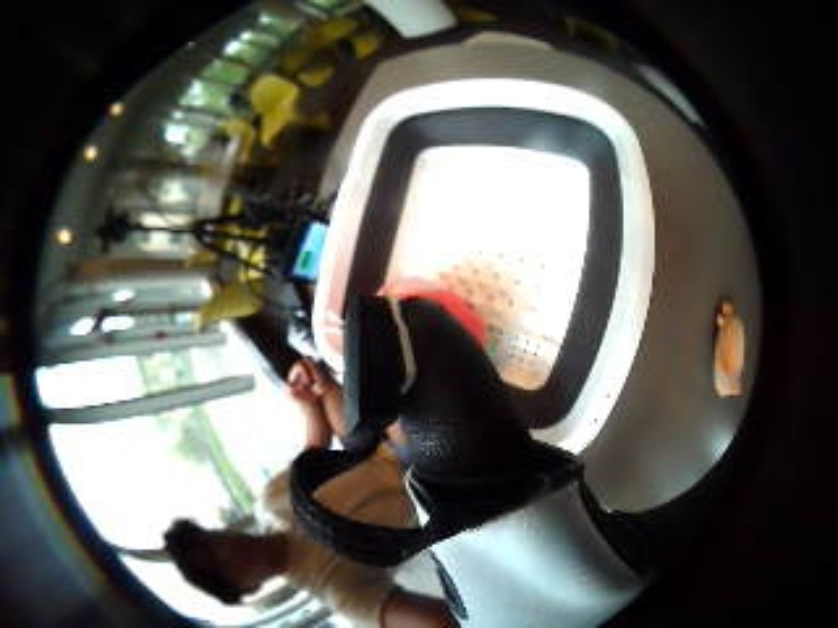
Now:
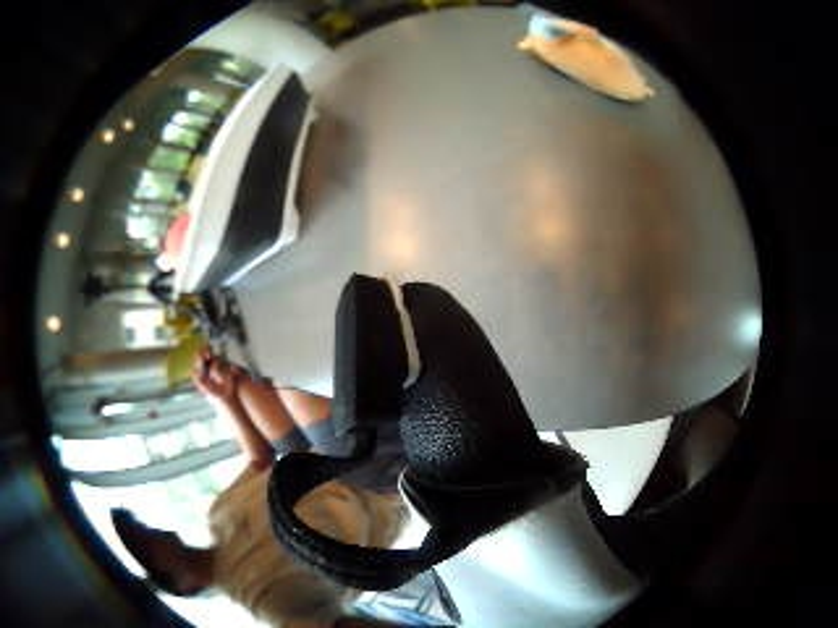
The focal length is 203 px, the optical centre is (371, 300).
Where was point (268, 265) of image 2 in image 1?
hidden
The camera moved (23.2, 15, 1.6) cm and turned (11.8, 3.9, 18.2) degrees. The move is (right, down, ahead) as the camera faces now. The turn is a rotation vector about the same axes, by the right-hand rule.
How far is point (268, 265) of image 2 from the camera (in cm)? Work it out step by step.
Same point in image 1: hidden, so can't triangulate
Depth ≈ 21.5 cm
